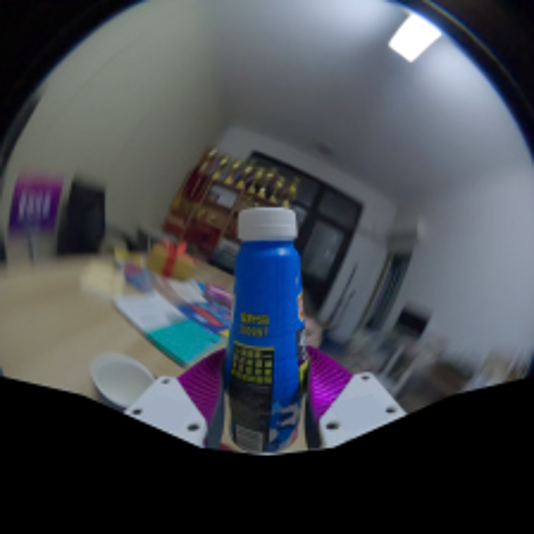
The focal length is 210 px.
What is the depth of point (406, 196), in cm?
327.1
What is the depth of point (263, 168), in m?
3.67
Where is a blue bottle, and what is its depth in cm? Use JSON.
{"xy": [265, 363], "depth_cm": 9.6}
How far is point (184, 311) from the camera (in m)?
0.57
